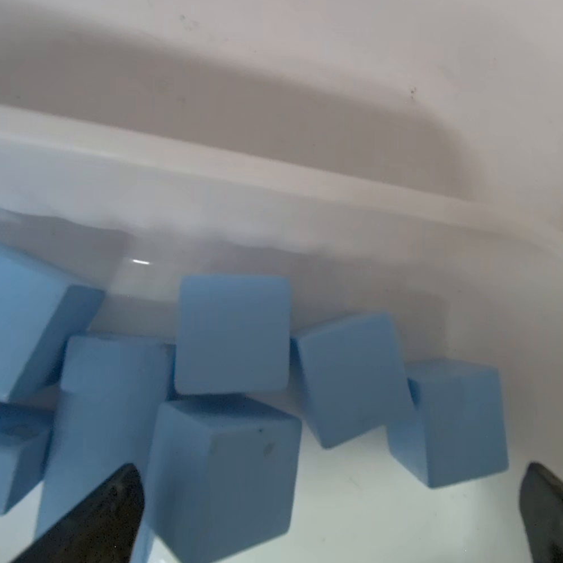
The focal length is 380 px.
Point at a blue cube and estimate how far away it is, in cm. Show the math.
Position in the image: (231, 357)
Edges: (177, 334), (289, 337)
Size in pixels = √((289 − 177)² + (337 − 334)²) = 112 px
Real size ≈ 3.0 cm
Depth = focal length × real size ÷ size in pixels = 380 × 3.0 ÷ 112 = 10.2 cm
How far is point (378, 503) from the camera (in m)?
0.140
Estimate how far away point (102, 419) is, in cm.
10.5
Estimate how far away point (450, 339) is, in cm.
15.0
